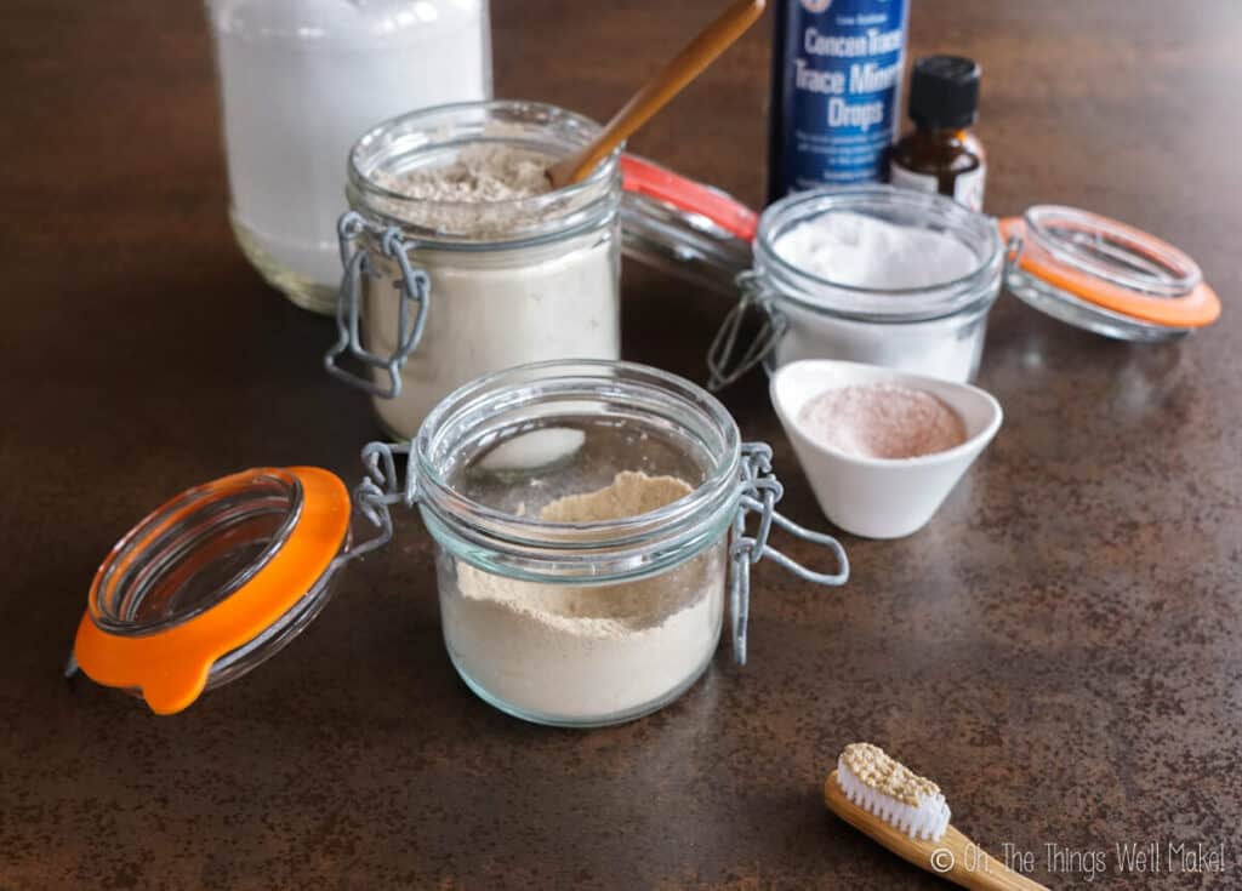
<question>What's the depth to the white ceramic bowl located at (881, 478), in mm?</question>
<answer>675 millimeters</answer>
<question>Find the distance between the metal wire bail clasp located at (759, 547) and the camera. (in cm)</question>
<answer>62.0 centimeters</answer>
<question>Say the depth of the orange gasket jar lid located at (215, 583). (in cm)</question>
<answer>64.9 centimeters</answer>
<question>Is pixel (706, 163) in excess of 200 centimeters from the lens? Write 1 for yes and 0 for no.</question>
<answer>0</answer>
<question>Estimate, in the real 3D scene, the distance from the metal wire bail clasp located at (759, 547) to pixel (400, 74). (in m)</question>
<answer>0.228 meters</answer>
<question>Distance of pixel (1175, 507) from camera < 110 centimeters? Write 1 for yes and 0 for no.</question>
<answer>1</answer>
